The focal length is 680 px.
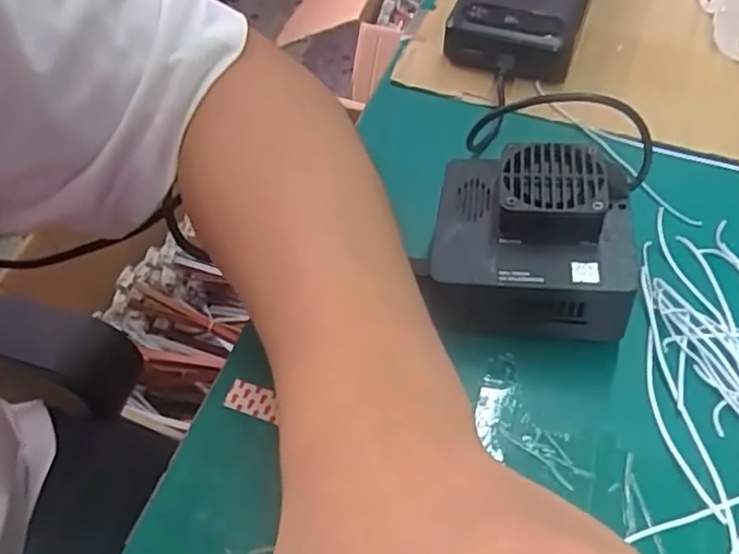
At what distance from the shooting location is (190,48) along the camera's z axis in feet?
0.91

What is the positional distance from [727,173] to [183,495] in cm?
29.1

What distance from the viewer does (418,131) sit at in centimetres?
38.7

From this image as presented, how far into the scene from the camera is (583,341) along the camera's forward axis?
0.879 feet

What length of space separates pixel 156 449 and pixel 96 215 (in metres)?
0.22

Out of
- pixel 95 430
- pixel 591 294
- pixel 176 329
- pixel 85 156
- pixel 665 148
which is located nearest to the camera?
pixel 591 294

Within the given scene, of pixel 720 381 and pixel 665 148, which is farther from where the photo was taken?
pixel 665 148

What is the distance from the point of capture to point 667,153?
0.34m

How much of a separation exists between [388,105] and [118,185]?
0.17m

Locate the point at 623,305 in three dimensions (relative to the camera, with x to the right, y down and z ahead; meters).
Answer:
(0.094, 0.011, 0.250)

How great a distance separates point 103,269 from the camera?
110.8 cm

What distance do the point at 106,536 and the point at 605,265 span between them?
0.39m

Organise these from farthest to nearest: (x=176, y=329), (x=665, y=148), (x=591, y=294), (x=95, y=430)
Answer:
(x=176, y=329) > (x=95, y=430) > (x=665, y=148) > (x=591, y=294)

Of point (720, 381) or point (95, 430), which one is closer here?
point (720, 381)

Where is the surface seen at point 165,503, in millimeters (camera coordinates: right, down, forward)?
(-70, 78, 232)

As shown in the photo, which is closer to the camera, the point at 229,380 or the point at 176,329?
the point at 229,380

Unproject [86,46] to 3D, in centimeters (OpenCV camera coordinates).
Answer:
(-10.7, -8.7, 25.5)

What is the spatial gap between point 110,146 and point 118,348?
0.24 meters

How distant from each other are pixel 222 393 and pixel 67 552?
0.28 meters

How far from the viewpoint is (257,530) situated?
0.741ft

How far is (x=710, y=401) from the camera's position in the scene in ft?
0.84

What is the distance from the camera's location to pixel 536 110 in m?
0.36

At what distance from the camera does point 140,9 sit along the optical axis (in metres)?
0.27
